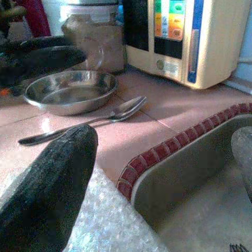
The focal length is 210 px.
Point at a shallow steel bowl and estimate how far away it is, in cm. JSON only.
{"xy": [69, 92], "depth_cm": 41.3}
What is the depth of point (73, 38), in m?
0.427
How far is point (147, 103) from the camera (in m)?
0.374
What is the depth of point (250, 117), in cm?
36.8
